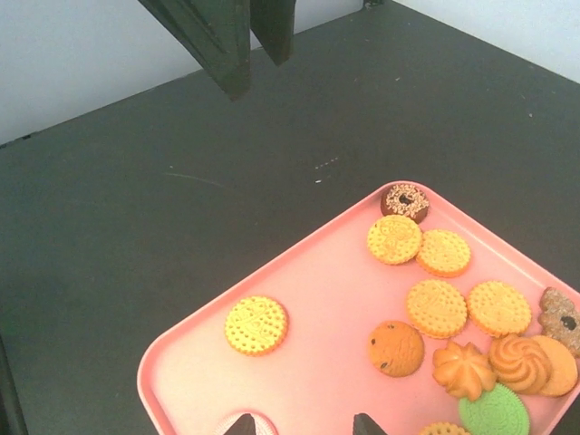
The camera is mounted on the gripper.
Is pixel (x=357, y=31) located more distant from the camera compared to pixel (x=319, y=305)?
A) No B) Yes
B
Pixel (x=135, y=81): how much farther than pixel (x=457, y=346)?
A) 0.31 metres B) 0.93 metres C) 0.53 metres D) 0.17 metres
A
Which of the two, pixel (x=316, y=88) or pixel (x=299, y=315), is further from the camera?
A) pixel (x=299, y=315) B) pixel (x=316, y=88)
B
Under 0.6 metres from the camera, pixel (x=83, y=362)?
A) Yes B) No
A
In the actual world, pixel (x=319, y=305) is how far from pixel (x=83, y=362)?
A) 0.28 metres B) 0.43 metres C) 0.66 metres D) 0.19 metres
D
